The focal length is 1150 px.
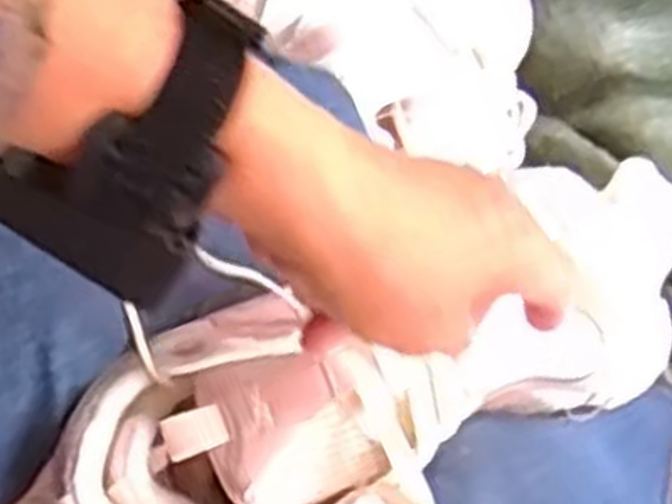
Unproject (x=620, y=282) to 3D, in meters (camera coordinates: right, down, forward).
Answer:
(0.143, 0.015, 0.592)

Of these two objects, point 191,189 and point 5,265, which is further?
point 5,265

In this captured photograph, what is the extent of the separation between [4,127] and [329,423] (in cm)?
19.5

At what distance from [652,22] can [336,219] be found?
60.4cm

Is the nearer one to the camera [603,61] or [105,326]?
[105,326]

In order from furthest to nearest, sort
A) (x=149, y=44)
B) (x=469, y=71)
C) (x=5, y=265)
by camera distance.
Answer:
(x=469, y=71) → (x=5, y=265) → (x=149, y=44)

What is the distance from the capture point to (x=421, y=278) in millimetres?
325

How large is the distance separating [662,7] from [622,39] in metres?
0.048

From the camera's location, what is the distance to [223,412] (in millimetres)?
434

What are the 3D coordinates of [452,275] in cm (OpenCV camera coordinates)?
(3.3, 0.7, 33.0)

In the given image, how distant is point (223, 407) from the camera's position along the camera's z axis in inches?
17.14

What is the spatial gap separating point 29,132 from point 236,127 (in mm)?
52

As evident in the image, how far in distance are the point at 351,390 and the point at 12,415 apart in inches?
5.18

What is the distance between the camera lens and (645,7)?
0.856 metres

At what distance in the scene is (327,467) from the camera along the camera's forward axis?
435mm

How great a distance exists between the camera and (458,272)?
331 millimetres

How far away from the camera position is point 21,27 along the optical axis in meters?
0.260

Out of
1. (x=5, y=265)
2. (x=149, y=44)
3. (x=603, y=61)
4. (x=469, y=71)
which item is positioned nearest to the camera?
(x=149, y=44)

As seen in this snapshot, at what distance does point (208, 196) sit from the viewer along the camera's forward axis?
0.296 metres

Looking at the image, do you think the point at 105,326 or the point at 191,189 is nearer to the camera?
the point at 191,189

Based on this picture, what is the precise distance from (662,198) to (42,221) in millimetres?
465

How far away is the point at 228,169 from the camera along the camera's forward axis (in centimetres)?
29.2

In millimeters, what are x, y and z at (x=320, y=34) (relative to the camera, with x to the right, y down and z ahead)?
(-8, -108, 577)
